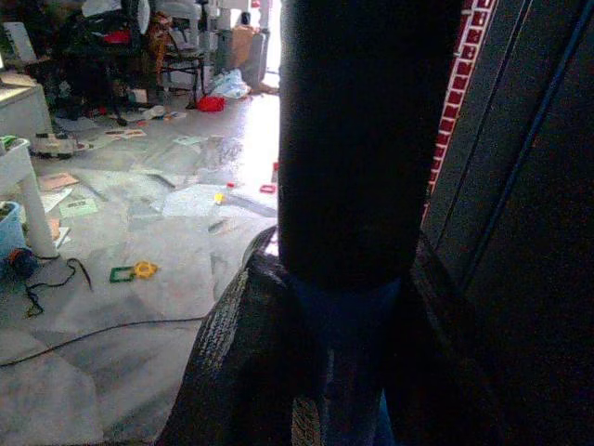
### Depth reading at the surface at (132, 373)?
0.941 meters

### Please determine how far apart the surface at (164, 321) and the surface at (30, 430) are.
0.373 meters

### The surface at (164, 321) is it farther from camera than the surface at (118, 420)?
yes

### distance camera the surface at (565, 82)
0.496 meters

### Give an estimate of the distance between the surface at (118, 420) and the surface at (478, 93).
0.959 meters

